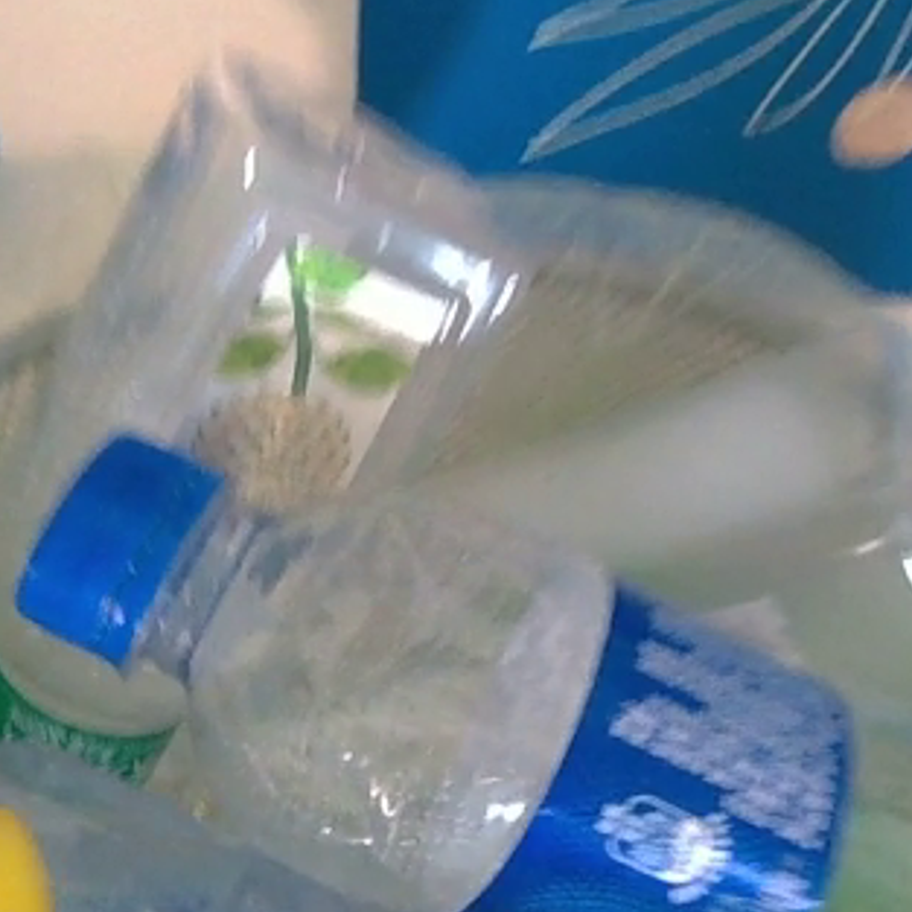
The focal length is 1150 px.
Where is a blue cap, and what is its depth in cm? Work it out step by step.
Pixel: (97, 566)
Opposite edges: (62, 636), (163, 449)
Size in the image = sqrt((163 - 62)^2 + (636 - 449)^2) = 213 px
Real size: about 2.8 cm
Depth = focal length * real size / size in the image = 1150 * 2.8 / 213 = 15.1 cm
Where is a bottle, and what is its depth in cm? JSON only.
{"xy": [447, 721], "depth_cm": 14.8}
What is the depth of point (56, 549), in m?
0.149
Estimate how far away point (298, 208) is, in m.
0.175
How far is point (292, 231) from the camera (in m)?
0.175
